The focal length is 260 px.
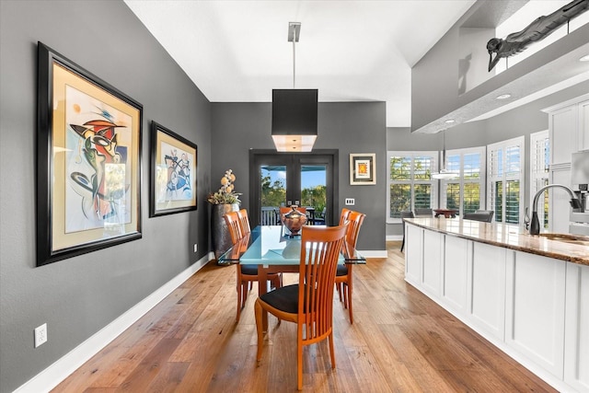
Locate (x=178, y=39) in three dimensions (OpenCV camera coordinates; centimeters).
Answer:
(-130, -175, 295)

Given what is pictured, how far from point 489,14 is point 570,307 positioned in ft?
8.22

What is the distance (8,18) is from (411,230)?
392cm

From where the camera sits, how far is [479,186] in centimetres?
648

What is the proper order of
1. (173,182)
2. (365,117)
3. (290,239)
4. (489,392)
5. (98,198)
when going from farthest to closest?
(365,117) > (173,182) > (290,239) > (98,198) > (489,392)

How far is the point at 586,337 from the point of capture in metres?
1.46

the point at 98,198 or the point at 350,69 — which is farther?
the point at 350,69

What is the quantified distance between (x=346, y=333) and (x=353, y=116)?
3882mm

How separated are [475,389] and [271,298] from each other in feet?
4.58

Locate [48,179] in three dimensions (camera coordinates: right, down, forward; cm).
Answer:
(-148, -10, 159)

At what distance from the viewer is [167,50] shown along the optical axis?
3.17 meters

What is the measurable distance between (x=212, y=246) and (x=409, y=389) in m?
3.83

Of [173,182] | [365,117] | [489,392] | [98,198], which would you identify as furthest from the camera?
[365,117]

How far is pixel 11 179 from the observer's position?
1.42 metres

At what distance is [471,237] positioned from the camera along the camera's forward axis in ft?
7.34

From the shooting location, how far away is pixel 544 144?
4.88 m

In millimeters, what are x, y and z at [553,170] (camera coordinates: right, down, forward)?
(3804, -378, 3891)

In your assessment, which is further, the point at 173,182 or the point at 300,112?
the point at 173,182

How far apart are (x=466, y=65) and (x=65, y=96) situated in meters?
3.51

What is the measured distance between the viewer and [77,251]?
1.82 m

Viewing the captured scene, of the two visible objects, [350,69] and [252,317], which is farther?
[350,69]

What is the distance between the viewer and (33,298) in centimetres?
154

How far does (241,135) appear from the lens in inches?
197
